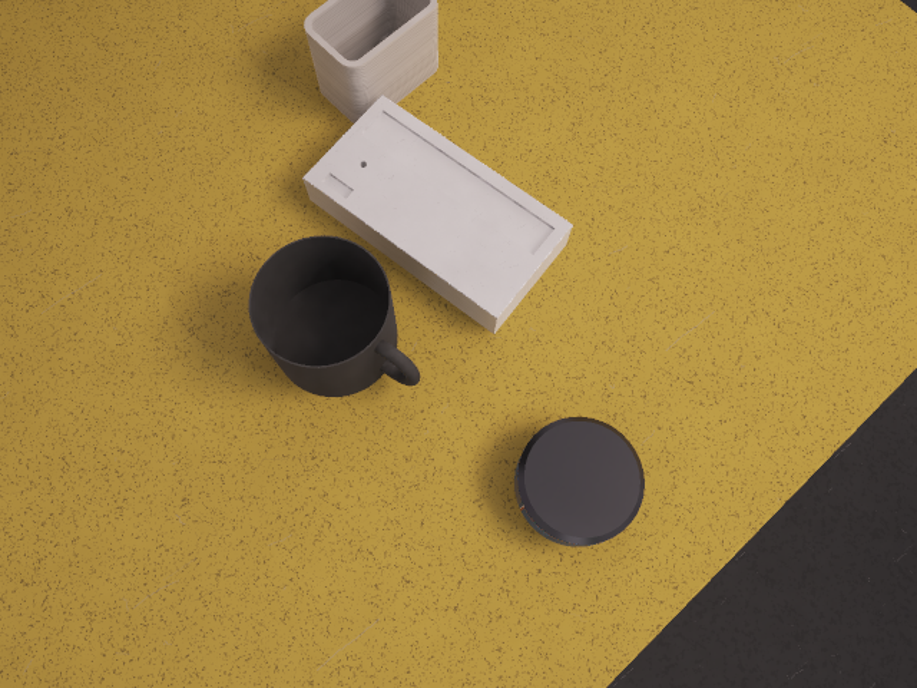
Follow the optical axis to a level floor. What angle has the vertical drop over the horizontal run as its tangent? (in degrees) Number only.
72

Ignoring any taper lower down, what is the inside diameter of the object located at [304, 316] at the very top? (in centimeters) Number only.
9.0

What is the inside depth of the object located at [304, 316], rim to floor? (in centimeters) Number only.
7.2

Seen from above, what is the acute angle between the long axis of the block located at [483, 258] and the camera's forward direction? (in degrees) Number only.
55

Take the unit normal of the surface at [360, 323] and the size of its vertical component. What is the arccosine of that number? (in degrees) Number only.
0

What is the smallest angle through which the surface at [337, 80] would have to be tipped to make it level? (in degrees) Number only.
90

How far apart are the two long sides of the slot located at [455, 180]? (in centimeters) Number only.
2.7

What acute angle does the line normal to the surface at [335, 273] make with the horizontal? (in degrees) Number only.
1

